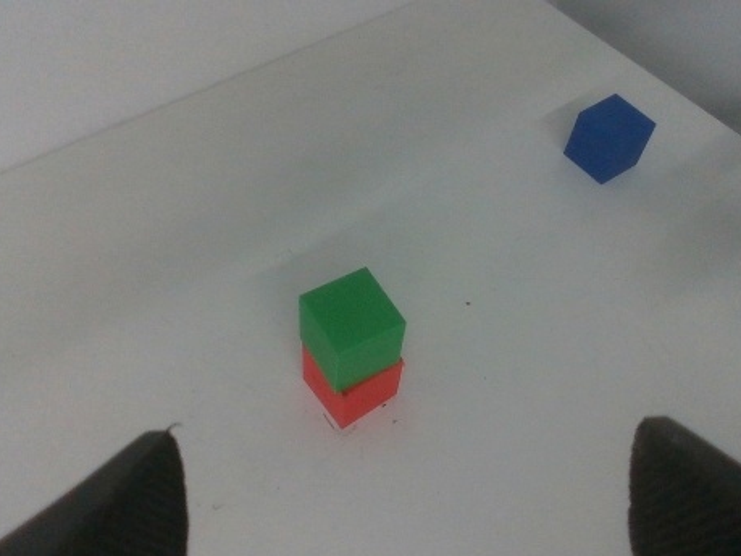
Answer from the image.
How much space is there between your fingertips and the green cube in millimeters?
About 339mm from the green cube.
